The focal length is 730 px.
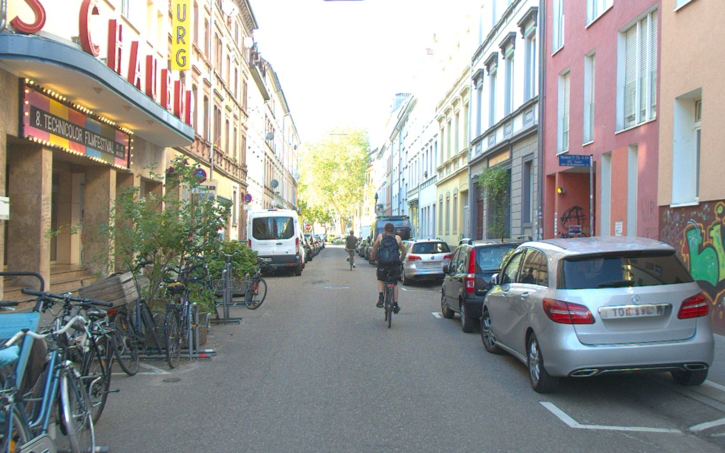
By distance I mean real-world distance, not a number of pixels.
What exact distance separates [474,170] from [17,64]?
2288 centimetres

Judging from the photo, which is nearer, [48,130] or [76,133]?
[48,130]

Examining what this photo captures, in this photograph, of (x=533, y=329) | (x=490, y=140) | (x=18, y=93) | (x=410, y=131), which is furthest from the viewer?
(x=410, y=131)

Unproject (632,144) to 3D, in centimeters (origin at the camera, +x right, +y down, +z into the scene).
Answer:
(555, -161, 1513)

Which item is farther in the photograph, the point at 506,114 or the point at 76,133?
the point at 506,114

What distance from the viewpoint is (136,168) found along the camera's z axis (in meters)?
20.7

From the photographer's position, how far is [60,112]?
14.8m

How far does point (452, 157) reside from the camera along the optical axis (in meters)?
37.8

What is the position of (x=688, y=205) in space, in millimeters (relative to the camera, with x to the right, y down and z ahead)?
(5513, -344, 12455)

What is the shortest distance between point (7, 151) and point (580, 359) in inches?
401

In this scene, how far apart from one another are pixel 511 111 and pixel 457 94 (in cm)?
1139

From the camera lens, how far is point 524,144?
23854 millimetres

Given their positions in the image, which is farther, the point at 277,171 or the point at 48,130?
the point at 277,171

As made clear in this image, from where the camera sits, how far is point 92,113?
16.7m

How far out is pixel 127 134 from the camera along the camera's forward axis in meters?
19.6

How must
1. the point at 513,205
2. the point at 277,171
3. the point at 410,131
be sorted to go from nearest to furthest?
the point at 513,205
the point at 410,131
the point at 277,171

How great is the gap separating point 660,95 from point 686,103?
0.97m

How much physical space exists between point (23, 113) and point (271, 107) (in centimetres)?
5231

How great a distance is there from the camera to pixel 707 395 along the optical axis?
7.20 metres

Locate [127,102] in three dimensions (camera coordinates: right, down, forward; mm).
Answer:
(-5121, -2589, 15864)

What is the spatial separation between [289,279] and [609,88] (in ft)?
43.1

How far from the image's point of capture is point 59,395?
451 cm

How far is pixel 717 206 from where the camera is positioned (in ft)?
37.7
